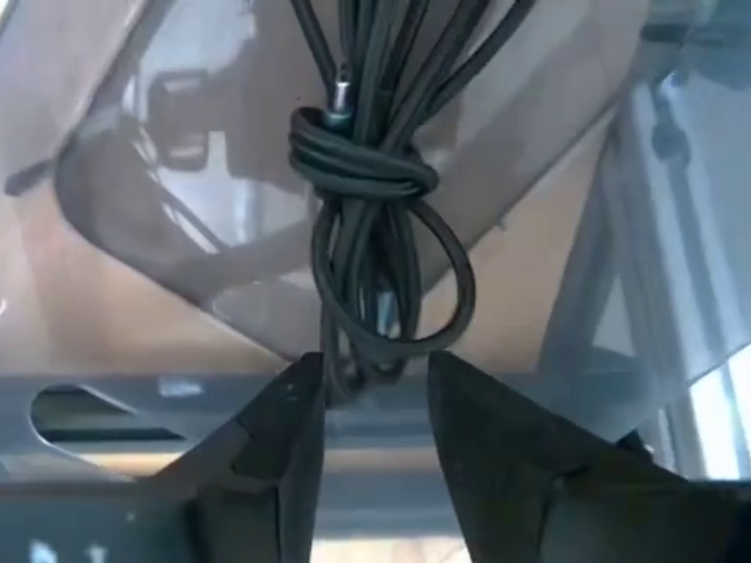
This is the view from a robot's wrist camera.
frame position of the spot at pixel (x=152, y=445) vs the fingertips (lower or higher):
lower
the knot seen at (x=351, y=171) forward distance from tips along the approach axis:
30 mm
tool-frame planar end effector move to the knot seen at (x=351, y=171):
5 mm to the left, then 39 mm up
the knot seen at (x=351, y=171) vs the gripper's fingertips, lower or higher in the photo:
higher
